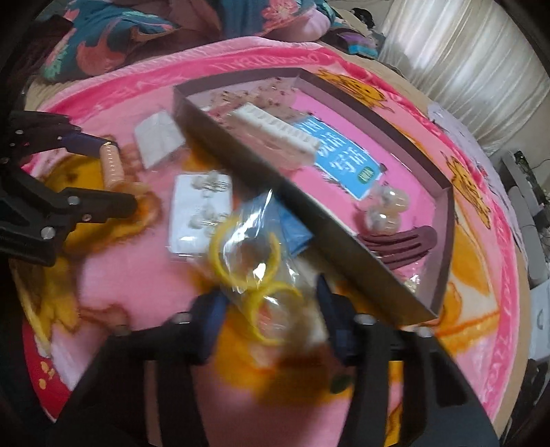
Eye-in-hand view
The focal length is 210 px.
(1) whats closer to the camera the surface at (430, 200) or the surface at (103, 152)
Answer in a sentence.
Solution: Pretty sure it's the surface at (103, 152).
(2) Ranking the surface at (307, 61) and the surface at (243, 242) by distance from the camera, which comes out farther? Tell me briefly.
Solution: The surface at (307, 61).
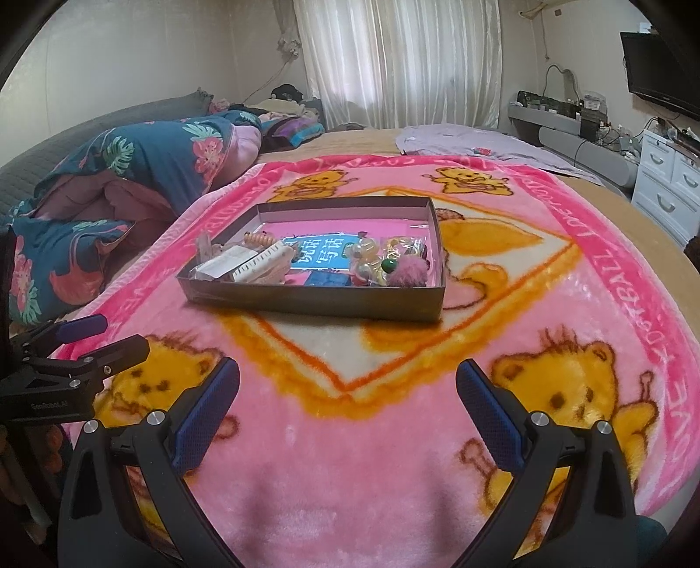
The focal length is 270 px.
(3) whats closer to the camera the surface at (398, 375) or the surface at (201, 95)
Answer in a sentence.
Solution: Pretty sure it's the surface at (398, 375).
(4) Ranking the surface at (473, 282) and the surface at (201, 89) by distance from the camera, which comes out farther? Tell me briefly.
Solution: The surface at (201, 89).
